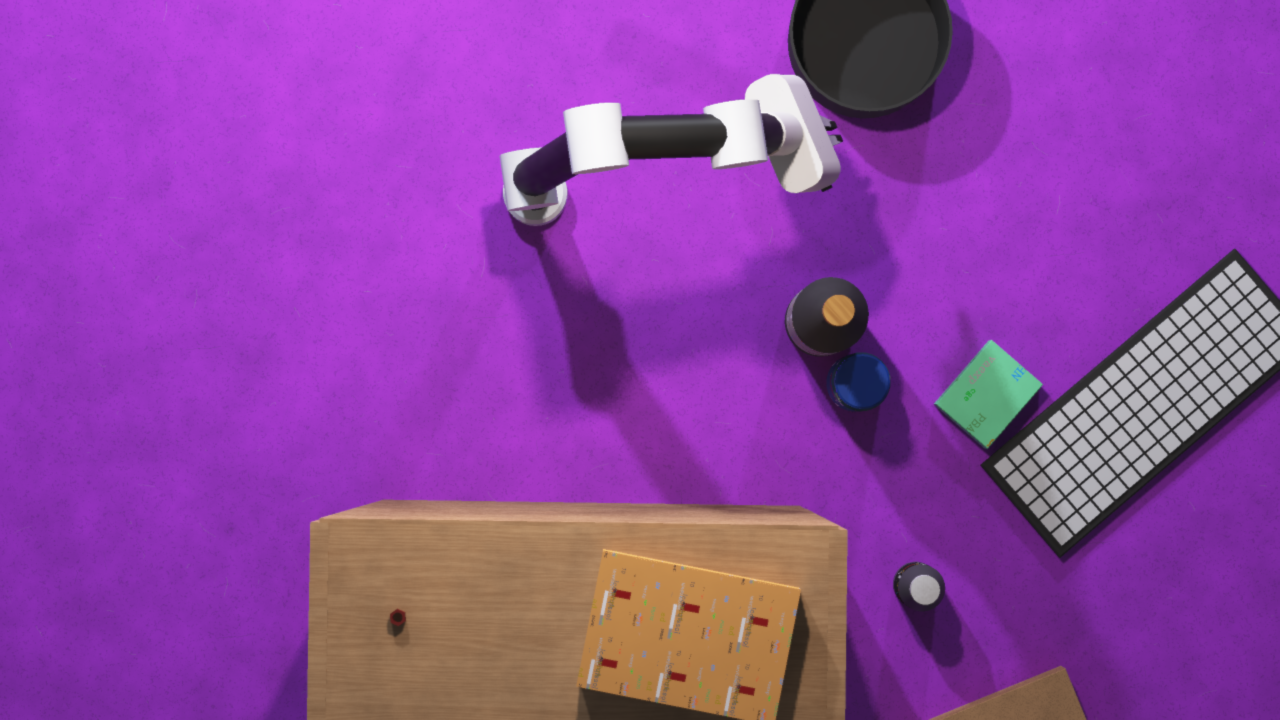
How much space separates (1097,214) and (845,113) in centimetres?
29.3

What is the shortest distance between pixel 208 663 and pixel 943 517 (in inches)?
31.61

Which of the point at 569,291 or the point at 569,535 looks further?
the point at 569,291

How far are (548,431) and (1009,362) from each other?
497 mm

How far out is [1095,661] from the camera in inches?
121.82

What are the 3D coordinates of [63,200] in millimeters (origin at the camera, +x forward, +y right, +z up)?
(3106, -620, 171)

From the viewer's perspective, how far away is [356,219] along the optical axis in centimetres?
310.6

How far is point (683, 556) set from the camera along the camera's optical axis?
97.88 inches

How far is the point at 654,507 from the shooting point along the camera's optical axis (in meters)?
2.953

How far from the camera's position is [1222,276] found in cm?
308.6

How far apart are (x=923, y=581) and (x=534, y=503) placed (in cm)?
41.4

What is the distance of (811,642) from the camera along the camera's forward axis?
2484mm

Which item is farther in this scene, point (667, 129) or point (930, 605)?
point (930, 605)

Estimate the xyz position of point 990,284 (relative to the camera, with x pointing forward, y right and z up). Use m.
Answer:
(3.103, 0.376, 0.081)

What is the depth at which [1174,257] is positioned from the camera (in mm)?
3104

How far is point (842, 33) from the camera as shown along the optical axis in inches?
122.26
